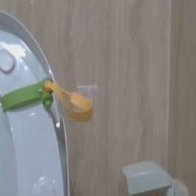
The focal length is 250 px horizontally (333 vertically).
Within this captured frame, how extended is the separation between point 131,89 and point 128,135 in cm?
10.6

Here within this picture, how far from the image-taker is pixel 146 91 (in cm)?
79.4

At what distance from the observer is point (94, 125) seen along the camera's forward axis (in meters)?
0.78

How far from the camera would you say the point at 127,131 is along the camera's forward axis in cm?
78.6

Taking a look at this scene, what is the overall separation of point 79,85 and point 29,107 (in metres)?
0.34

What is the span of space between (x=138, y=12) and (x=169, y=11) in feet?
0.31

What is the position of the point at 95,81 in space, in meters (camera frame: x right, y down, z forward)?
(-0.010, -0.038, 0.781)

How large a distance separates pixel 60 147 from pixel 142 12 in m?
0.49

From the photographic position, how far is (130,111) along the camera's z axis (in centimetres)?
78.9

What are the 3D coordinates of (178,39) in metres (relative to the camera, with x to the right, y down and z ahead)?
(0.221, -0.119, 0.738)

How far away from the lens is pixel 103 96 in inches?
30.81

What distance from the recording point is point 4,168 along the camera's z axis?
18.20 inches

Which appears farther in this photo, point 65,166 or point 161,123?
point 161,123

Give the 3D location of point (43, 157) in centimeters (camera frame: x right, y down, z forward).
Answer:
(-9.4, 7.7, 41.8)

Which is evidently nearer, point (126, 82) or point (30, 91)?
point (30, 91)

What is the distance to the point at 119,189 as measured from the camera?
2.543ft

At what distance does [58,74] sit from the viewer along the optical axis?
2.518 feet

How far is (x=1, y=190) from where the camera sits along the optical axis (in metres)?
0.46

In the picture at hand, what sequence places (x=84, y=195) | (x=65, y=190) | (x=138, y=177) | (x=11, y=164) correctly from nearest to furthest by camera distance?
(x=65, y=190)
(x=11, y=164)
(x=138, y=177)
(x=84, y=195)

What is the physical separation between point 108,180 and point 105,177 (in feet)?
0.04

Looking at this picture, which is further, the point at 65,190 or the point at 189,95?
the point at 189,95

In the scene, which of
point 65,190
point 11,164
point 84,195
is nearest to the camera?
point 65,190

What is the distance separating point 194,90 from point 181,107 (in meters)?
0.08
